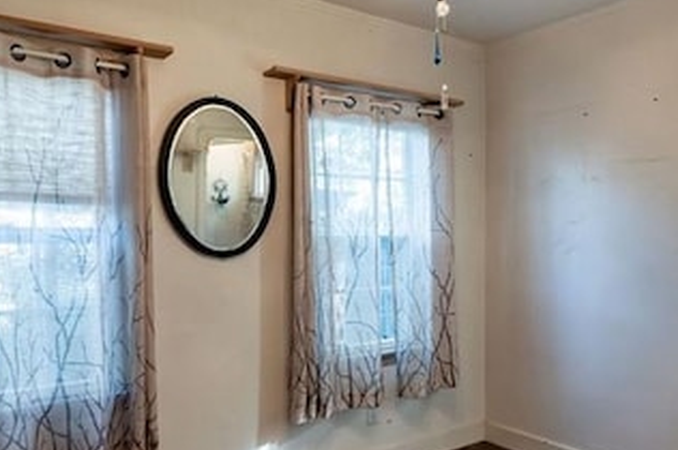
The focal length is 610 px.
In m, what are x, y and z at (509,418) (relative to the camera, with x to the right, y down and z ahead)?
(1.07, 1.22, 3.62)

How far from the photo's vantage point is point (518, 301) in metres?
3.59

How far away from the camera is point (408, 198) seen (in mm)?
3401

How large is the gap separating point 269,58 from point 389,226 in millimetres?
1019

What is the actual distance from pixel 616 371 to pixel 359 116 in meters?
1.89

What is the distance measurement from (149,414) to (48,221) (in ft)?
2.81

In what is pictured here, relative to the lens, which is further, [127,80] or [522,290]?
[522,290]

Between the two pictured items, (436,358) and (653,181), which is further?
(436,358)

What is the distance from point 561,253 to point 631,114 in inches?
33.6

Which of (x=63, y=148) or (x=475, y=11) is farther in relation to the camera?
(x=475, y=11)

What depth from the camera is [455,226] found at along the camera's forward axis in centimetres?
368

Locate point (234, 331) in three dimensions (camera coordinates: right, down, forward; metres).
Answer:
(-0.46, 0.51, 3.01)

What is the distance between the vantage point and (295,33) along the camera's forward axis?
127 inches

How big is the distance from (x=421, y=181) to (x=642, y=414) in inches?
67.6

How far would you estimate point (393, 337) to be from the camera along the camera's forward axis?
333 centimetres

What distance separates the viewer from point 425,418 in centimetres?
356

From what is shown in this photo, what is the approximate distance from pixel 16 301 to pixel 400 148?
6.18 ft

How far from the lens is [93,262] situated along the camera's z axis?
2647 mm

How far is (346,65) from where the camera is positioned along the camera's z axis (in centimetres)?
335

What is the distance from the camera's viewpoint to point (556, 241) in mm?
3327

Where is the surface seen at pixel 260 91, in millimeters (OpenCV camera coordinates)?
(-342, -633, 3105)
